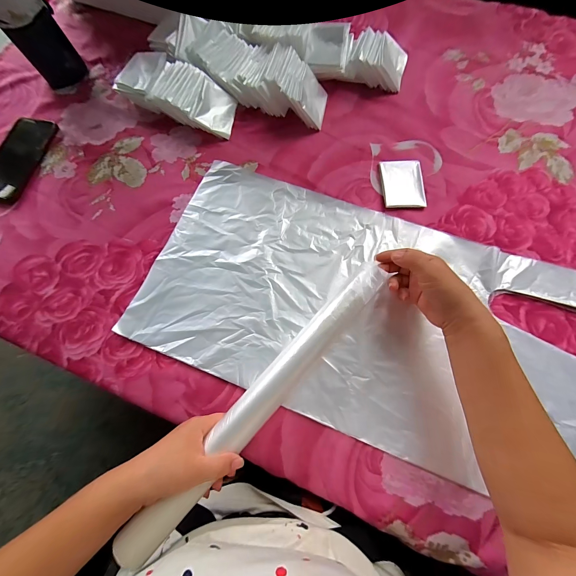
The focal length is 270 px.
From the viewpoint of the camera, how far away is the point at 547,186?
1.370 feet

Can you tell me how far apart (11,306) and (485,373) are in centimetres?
61.0

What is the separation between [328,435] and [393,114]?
518 mm

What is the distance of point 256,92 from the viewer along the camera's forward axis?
443 mm

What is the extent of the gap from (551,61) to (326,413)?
2.380 feet

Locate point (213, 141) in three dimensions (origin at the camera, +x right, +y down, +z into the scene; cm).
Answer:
(-12.7, -25.2, 46.1)

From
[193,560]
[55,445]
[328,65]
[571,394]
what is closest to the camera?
[193,560]

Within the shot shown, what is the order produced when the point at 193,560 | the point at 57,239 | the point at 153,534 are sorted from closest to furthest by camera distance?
1. the point at 193,560
2. the point at 153,534
3. the point at 57,239

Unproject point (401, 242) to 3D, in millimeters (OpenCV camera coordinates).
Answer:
(168, -68, 397)

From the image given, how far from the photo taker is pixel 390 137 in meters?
0.453

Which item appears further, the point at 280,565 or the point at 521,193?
the point at 521,193

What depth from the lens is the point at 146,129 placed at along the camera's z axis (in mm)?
466

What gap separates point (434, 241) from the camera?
394 millimetres

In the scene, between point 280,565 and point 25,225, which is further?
point 25,225

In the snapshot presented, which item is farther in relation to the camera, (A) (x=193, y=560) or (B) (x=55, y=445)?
(B) (x=55, y=445)

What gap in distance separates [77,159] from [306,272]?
0.432 m

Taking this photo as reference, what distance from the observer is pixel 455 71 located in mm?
488

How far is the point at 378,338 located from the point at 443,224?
0.203 metres

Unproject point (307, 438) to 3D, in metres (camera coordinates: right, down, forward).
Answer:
(0.024, 0.184, 0.326)

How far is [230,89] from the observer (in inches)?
18.22

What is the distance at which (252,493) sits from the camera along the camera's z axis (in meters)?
0.326

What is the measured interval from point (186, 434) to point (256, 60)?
22.80 inches

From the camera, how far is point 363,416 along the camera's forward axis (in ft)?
1.079
